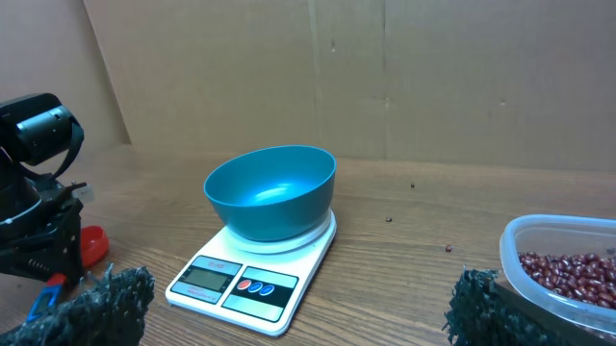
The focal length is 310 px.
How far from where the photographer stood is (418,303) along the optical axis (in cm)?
31.2

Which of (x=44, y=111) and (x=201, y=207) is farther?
(x=201, y=207)

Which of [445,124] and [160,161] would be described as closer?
[445,124]

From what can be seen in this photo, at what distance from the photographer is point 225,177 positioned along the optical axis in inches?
17.25

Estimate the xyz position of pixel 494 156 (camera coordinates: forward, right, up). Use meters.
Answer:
(0.550, 0.334, 0.027)

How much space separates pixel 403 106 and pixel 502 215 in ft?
0.85

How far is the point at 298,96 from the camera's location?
667mm

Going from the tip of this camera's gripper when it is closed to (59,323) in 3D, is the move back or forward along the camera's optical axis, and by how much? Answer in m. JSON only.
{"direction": "back", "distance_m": 0.035}

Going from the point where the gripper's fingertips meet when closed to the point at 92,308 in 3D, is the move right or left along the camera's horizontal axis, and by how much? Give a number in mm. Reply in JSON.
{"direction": "left", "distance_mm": 46}

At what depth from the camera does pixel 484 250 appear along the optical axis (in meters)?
0.36

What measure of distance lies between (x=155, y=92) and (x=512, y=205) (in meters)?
0.85

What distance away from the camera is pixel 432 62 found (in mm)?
531

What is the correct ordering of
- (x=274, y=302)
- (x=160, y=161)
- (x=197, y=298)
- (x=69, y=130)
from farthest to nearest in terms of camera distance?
(x=160, y=161) → (x=69, y=130) → (x=197, y=298) → (x=274, y=302)

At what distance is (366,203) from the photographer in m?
0.49

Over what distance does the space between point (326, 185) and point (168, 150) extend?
0.68 metres

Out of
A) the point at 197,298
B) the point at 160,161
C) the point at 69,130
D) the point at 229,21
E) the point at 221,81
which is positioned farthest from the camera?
the point at 160,161

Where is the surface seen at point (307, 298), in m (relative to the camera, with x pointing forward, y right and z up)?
(0.337, 0.002, -0.137)

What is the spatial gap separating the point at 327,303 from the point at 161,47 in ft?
2.42

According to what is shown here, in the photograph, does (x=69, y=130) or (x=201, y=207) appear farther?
(x=201, y=207)

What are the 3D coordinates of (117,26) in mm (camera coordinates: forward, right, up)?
(805, -487, 378)

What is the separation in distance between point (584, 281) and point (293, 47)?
0.56 metres

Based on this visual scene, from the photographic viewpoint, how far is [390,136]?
619 mm

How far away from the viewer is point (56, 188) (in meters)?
0.38

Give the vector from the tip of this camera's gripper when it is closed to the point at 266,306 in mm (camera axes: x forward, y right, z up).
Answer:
(218, -39, -101)

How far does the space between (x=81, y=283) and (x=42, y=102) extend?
22.8 centimetres

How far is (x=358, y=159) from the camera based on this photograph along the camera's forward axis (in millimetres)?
661

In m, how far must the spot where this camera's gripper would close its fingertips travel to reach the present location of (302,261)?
0.27
